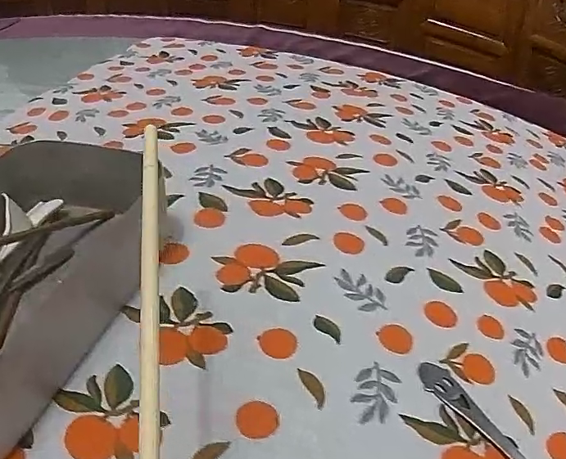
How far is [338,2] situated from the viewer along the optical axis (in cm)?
121.4

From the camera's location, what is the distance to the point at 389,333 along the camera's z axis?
0.910ft

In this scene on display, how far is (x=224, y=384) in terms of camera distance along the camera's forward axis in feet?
0.776

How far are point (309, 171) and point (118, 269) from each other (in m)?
0.201

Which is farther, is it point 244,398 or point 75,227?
point 75,227

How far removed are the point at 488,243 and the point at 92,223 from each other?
28.7 centimetres

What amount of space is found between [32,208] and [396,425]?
28.0 cm

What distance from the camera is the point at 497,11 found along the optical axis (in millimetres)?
1088

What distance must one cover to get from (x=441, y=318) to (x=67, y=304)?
8.29 inches

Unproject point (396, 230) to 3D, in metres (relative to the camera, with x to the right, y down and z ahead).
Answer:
(0.081, -0.002, 0.359)

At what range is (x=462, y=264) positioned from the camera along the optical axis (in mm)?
339

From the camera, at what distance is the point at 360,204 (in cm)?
38.1

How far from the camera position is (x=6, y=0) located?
1503 mm

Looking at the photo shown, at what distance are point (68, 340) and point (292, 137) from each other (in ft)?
0.979

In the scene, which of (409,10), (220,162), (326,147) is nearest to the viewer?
(220,162)

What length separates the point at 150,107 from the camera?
1.641 feet

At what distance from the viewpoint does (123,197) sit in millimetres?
324

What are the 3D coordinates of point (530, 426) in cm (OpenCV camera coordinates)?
(14.1, 9.3, 23.8)

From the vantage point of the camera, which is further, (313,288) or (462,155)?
(462,155)

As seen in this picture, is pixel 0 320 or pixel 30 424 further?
pixel 0 320

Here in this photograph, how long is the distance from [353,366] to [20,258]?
0.209 m

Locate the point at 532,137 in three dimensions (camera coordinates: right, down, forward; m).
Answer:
(0.309, -0.127, 0.564)

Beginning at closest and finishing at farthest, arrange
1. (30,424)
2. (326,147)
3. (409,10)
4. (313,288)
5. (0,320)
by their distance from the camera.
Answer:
(30,424) → (0,320) → (313,288) → (326,147) → (409,10)
